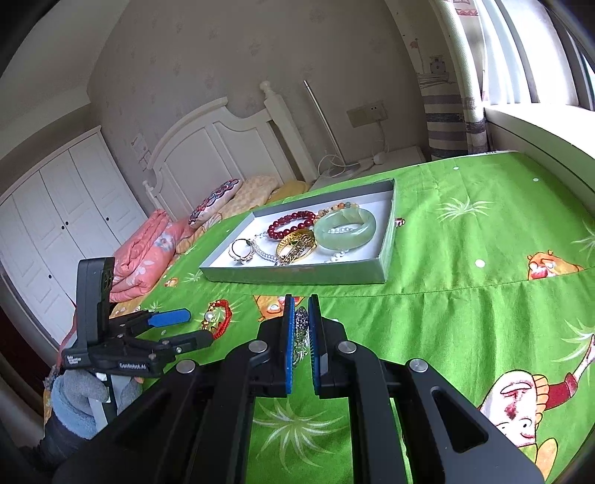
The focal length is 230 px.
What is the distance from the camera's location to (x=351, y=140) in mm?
1006

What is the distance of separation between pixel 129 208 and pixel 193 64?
1.65m

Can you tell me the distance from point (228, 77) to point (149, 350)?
4.346ft

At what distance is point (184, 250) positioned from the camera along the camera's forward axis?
1.17 meters

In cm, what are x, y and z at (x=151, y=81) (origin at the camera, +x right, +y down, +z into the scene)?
(-107.4, -119.0, 106.7)

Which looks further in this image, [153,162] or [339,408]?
[153,162]

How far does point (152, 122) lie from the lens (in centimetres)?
130.4

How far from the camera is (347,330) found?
0.595 ft

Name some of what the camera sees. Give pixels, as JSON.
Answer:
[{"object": "dark filigree ornament", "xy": [300, 335]}]

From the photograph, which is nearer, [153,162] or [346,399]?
[346,399]

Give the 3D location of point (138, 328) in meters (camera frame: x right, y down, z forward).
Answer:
(-0.191, 0.099, 0.211)

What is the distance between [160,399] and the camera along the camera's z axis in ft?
0.15

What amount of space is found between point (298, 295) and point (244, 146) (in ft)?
3.81

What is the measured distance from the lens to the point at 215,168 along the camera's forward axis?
133.7 centimetres

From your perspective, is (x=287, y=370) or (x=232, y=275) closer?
(x=287, y=370)

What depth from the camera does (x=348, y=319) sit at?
0.19 m

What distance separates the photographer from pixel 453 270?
16.9 centimetres

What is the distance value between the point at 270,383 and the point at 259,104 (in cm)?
126.5
